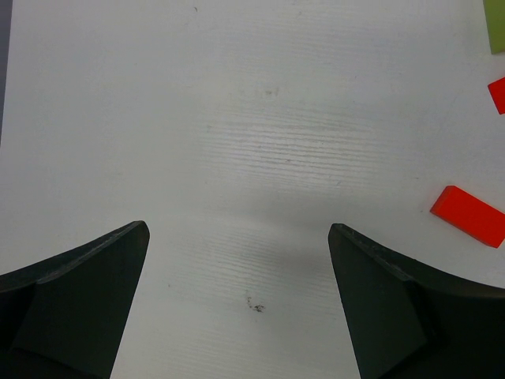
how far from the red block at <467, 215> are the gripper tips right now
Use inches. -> 7.3
